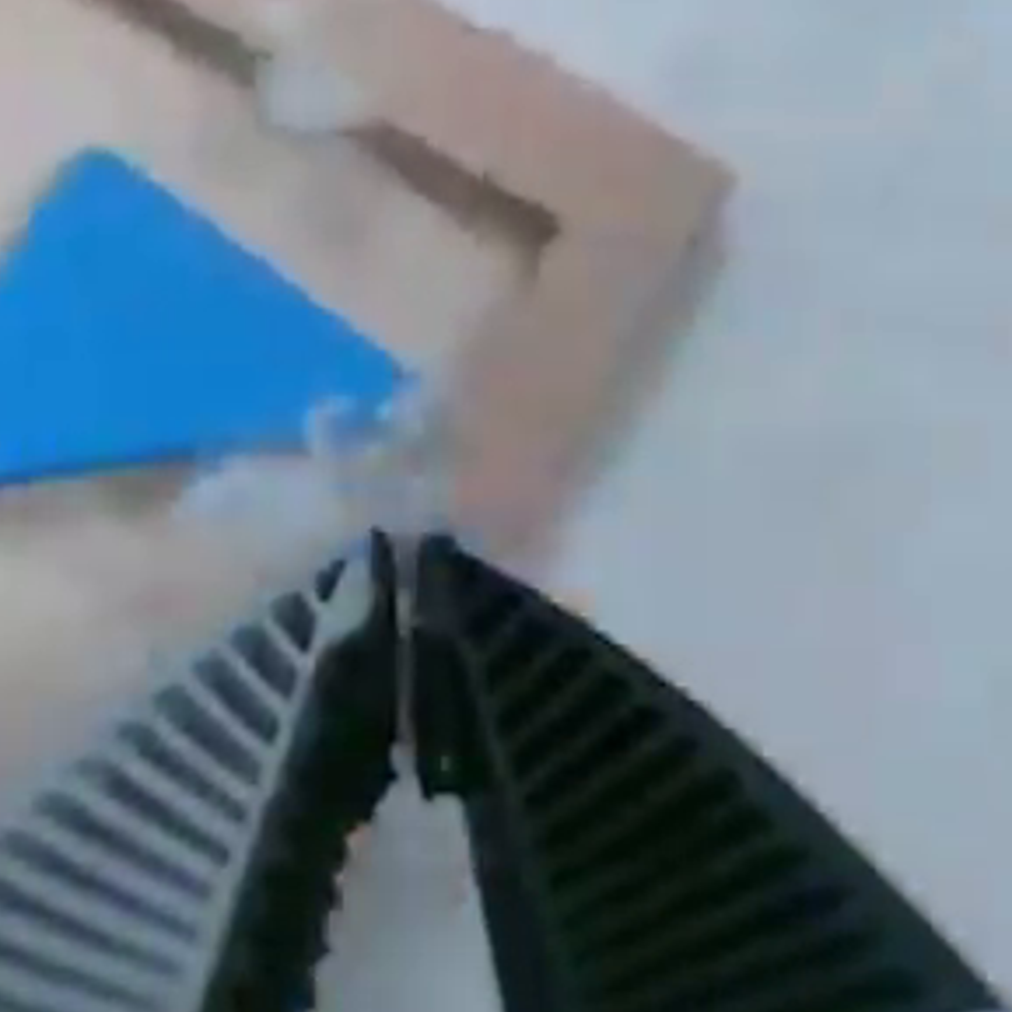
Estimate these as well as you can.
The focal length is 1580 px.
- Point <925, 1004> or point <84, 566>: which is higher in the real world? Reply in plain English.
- Of point <925, 1004> and point <84, 566>, point <925, 1004> is higher.
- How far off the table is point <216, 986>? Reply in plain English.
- Relative to the table, the height of point <216, 986> is 5.4 centimetres.
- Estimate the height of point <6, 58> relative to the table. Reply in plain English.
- Point <6, 58> is 0.0 centimetres above the table.
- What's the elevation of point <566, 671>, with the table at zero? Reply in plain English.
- Measured up from the table, point <566, 671> is at 2.5 centimetres.
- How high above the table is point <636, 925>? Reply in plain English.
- Measured up from the table, point <636, 925> is at 4.9 centimetres.
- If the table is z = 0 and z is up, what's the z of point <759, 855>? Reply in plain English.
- Relative to the table, the height of point <759, 855> is 4.5 centimetres.
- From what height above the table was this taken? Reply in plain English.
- The lens's height over the table is 13.1 centimetres.
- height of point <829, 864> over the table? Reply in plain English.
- Measured up from the table, point <829, 864> is at 4.5 centimetres.
